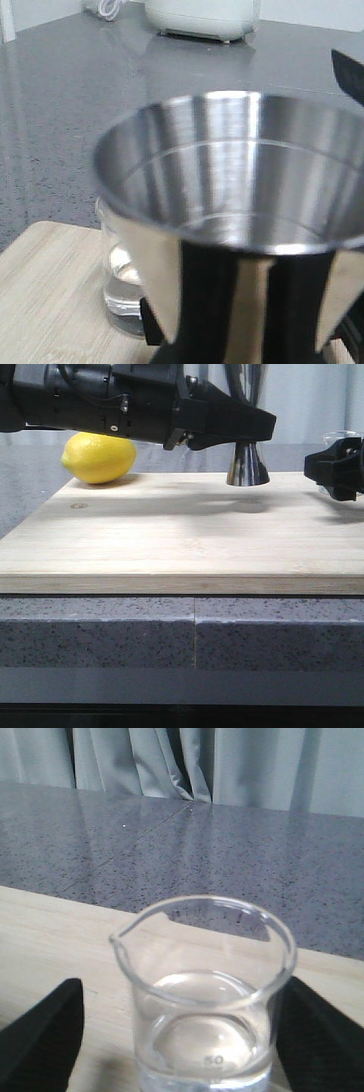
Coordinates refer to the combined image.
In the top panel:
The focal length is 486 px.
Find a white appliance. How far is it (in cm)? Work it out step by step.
Location: (204, 15)
Opposite edges: (149, 21), (257, 21)
Apparent span = 257 - 149 = 108 px
Physical span ≈ 19.7 cm
Distance from the camera = focal length * physical span / apparent span = 486 * 19.7 / 108 = 88.6 cm
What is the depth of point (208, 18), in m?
0.859
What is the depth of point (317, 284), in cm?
6.6
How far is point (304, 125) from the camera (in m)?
0.103
